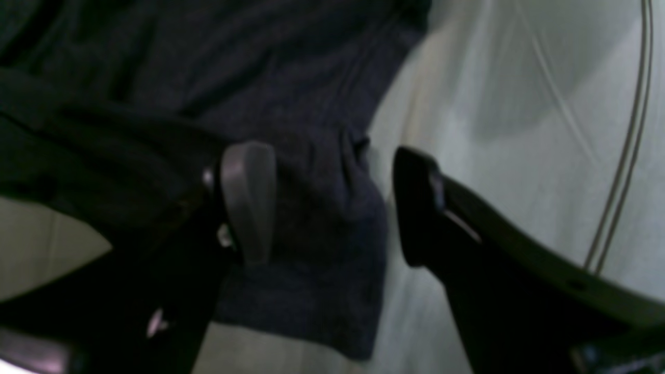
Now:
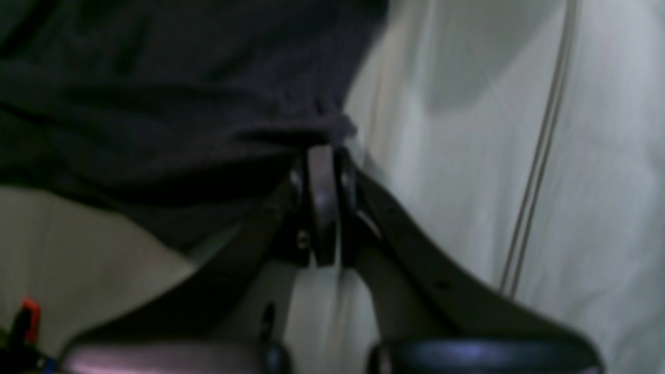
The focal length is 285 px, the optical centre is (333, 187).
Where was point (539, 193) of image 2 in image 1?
[608, 245]
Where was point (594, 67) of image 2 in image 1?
out of view
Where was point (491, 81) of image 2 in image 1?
[556, 101]
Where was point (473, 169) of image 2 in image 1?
[525, 211]
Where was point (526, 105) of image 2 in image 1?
[600, 133]
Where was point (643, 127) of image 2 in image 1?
out of view
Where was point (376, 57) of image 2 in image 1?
[412, 70]
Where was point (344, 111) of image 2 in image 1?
[370, 135]
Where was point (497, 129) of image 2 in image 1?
[561, 162]
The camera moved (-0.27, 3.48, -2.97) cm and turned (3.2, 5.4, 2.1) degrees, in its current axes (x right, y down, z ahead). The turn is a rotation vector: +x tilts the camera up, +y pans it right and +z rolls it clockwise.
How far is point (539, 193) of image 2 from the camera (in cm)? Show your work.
Match in image 1: (608, 245)
Lens distortion: small
Without the rotation = (608, 245) rotated by (-3.2, -5.4, -2.1) degrees = (565, 247)
Shift in y = 247 − 193 = 54 px
Pixels from centre = 247 − 187 = 60 px
Depth = (focal length × move down − pixels from centre × move ahead) / shift = (285 × 3.48 − 60 × (-2.97)) / 54 = (991.8 − (-178.2)) / 54 = 1170 / 54 = 21.7 cm
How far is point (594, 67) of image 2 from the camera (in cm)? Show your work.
Match in image 1: out of view, so can't triangulate
Depth ≈ 21.7 cm
